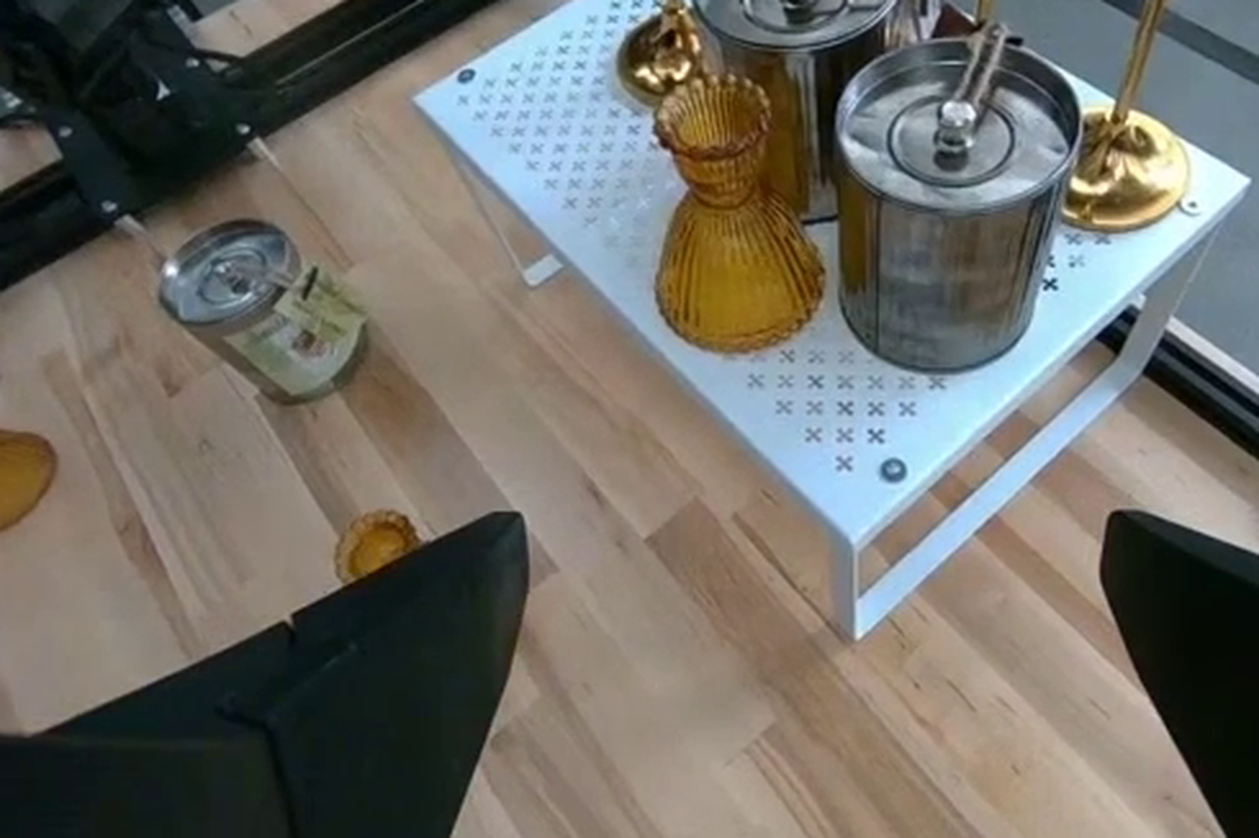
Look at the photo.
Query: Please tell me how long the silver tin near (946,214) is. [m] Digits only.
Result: 0.111
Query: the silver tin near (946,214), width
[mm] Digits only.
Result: 66
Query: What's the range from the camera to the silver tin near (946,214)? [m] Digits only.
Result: 0.242
